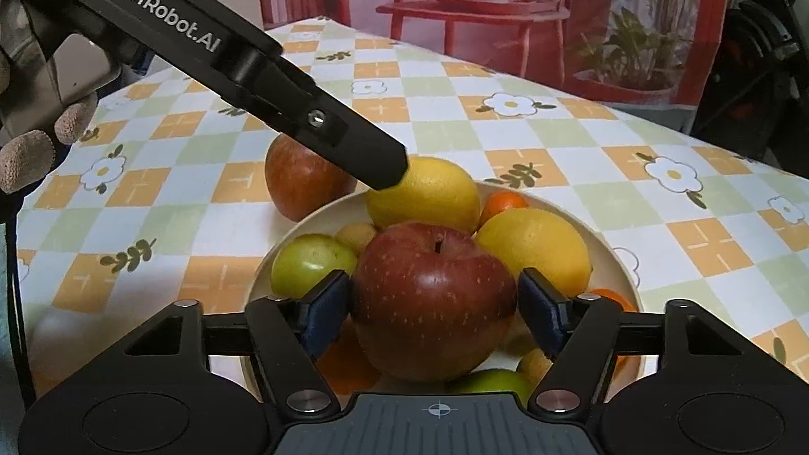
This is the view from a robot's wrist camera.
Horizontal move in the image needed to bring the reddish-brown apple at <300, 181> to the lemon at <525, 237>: right.
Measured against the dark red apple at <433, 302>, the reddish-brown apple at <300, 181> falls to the left in the image.
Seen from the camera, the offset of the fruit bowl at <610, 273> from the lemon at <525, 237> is 0.054 m to the right, 0.024 m down and 0.024 m forward.
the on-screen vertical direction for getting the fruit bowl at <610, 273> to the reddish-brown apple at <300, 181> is up
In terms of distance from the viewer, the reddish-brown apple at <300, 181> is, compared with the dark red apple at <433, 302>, farther.
